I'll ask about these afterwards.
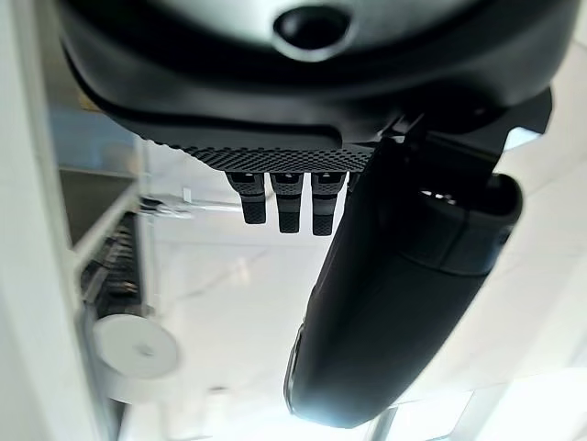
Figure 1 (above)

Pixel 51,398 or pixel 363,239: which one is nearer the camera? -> Pixel 363,239
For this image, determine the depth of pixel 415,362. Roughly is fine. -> About 7 centimetres
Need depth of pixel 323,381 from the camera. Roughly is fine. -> About 8 centimetres
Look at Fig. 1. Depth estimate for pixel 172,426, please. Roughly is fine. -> About 100 centimetres
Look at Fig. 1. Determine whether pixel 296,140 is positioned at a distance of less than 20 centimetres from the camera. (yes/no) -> Yes
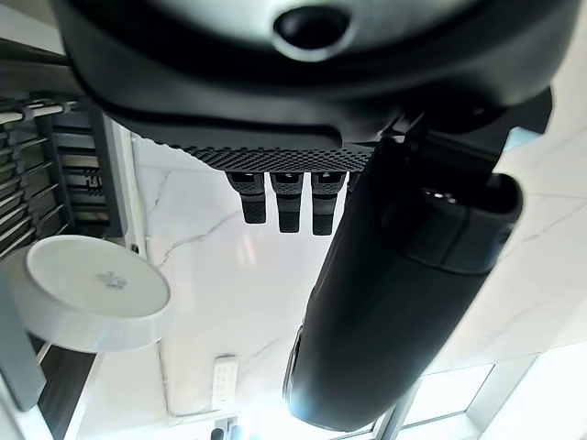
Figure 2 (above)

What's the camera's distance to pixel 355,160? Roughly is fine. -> About 9 centimetres
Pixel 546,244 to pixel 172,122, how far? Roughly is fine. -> About 125 centimetres
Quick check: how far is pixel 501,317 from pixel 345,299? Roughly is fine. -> About 131 centimetres
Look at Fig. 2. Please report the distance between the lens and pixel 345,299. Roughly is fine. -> About 7 centimetres
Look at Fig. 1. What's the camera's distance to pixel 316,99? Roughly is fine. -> About 5 centimetres
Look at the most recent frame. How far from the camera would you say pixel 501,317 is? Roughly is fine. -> About 109 centimetres
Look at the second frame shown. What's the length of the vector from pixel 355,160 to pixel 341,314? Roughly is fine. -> About 5 centimetres
